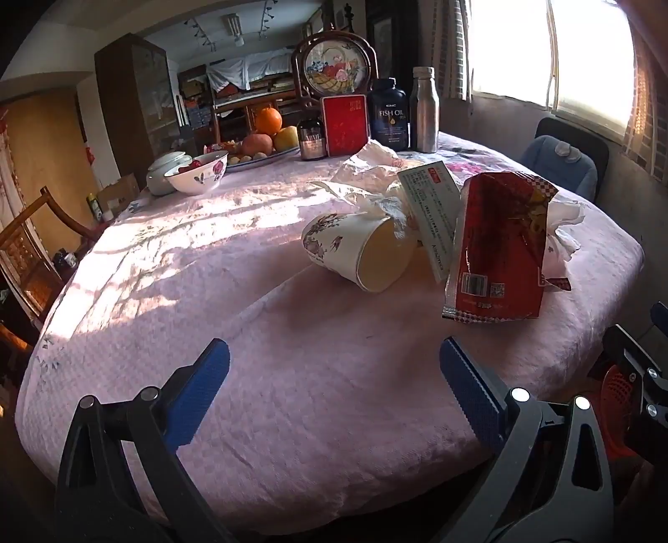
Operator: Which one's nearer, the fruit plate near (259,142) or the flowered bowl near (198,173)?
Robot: the flowered bowl
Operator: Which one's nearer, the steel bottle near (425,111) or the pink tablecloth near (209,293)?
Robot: the pink tablecloth
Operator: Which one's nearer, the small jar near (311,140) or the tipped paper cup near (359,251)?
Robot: the tipped paper cup
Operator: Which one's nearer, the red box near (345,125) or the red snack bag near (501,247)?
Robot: the red snack bag
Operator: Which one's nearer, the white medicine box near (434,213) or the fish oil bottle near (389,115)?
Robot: the white medicine box
